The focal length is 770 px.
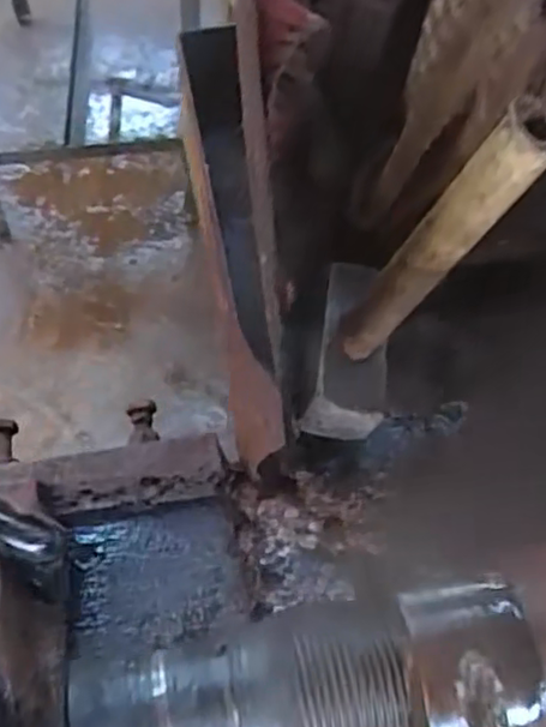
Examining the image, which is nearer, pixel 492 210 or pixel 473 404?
pixel 492 210

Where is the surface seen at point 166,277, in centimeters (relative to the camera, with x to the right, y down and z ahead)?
(-18.9, -15.1, 136.5)

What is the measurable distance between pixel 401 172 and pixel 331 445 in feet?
0.531

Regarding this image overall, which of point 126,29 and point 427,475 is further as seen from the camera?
point 126,29

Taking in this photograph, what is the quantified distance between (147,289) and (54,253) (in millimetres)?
216

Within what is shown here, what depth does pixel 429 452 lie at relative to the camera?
0.477 metres

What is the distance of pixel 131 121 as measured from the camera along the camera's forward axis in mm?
1503

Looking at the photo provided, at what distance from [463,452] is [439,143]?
181 millimetres

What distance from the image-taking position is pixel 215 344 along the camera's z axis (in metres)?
1.282

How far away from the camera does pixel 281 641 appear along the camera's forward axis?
0.820 feet

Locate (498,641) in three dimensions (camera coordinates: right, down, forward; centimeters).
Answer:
(7.3, 9.0, 24.8)

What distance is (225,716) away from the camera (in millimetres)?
242

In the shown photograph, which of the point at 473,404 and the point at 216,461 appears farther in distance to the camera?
the point at 473,404

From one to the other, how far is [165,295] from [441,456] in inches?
36.43

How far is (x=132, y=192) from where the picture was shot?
145.2 cm

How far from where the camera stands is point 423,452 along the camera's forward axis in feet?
1.566

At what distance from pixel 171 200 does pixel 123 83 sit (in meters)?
0.336

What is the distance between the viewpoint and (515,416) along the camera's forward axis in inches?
18.57

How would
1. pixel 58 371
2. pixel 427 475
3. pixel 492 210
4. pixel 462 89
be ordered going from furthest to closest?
pixel 58 371 > pixel 427 475 > pixel 462 89 > pixel 492 210

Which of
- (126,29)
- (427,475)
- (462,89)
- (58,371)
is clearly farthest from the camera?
(126,29)

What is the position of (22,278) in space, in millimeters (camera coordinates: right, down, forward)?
(-452, -152, 1384)

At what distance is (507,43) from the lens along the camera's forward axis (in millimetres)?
398

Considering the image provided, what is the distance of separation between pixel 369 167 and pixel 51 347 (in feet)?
3.199
